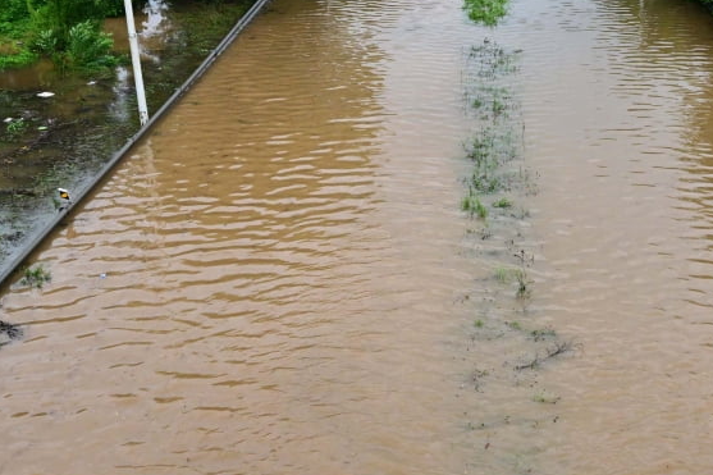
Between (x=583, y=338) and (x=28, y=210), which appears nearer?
(x=583, y=338)

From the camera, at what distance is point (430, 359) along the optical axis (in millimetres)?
9463

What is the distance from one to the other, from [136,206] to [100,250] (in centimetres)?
131

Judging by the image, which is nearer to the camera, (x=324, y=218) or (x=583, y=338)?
(x=583, y=338)

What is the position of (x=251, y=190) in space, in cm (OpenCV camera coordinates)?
(-139, -65, 1363)

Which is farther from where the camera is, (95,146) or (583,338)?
(95,146)

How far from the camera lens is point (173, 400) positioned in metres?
9.15

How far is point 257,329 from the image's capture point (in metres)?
10.2

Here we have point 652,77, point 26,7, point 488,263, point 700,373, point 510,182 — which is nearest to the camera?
point 700,373

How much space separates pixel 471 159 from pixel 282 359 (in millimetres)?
5664

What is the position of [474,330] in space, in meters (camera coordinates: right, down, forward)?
(1.20, 0.95, 9.90)

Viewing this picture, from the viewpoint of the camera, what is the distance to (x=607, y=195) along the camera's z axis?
12.9 metres

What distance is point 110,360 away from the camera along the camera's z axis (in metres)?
9.84

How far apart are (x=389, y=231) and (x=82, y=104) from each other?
7.77 m

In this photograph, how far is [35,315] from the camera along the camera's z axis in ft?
35.6

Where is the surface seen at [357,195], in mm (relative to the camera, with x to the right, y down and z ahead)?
(39, -568, 13242)

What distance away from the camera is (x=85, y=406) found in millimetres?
9160

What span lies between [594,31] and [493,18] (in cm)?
238

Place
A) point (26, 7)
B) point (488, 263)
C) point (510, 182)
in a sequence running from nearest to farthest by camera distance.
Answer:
point (488, 263) → point (510, 182) → point (26, 7)

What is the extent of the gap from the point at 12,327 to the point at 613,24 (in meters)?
15.6

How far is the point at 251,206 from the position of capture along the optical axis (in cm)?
1309

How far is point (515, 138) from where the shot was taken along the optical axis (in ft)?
49.0

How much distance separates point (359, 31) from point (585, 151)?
868 cm
